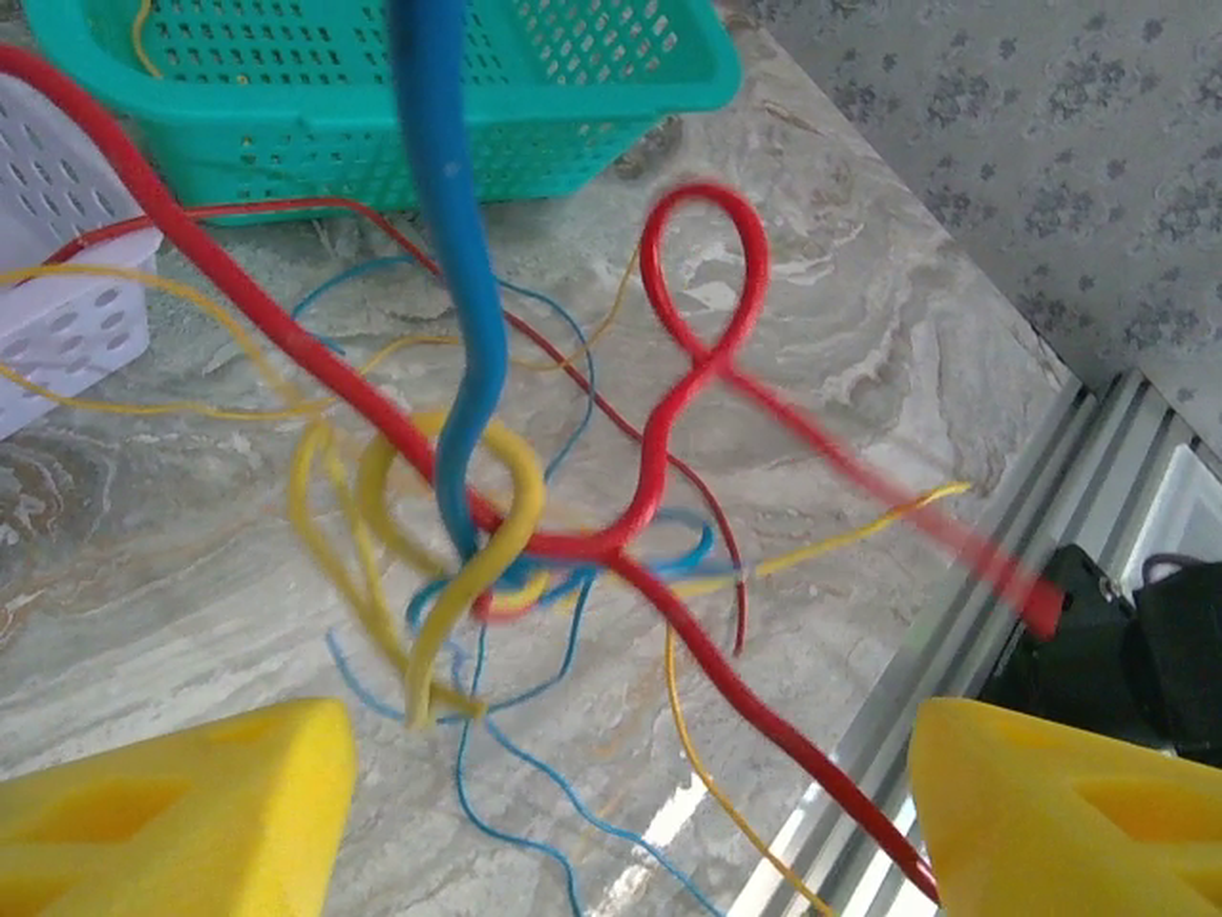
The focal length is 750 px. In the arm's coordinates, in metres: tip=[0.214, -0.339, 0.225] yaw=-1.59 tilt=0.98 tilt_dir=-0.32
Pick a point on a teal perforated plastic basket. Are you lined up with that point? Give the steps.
Teal perforated plastic basket: at (273, 106)
Where the gripper would land if it went straight down: (389, 803)
Error right in the picture: about -0.078 m
Error up in the picture: about 0.189 m
Picture right, in the arm's axes = (cos(yaw), sin(yaw)) = (cos(-1.59), sin(-1.59)) = (-0.019, -1.000)
Picture up, in the arm's axes = (-sin(yaw), cos(yaw)) = (1.000, -0.019)
Move = error right * picture right + error up * picture up = -0.078 * (-0.019, -1.000) + 0.189 * (1.000, -0.019) = (0.190, 0.074) m
Target = tip + move = (0.214, -0.339) + (0.190, 0.074) = (0.404, -0.265) m
Length of the move = sqrt(0.190^2 + 0.074^2) = 0.204 m
Lined up (within 0.02 m)? 0.204 >= 0.02, so no
